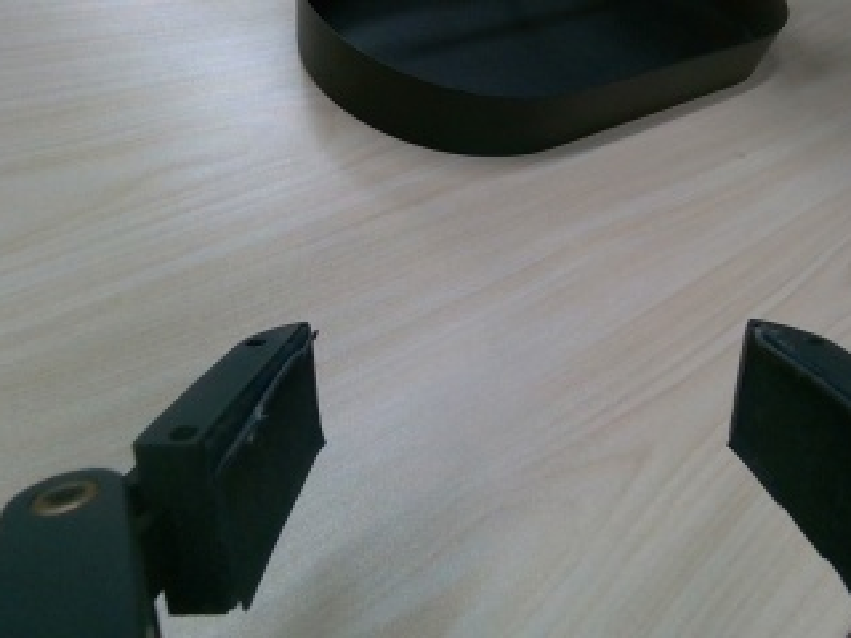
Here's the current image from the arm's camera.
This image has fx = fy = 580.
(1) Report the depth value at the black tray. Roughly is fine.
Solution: Around 27 centimeters.
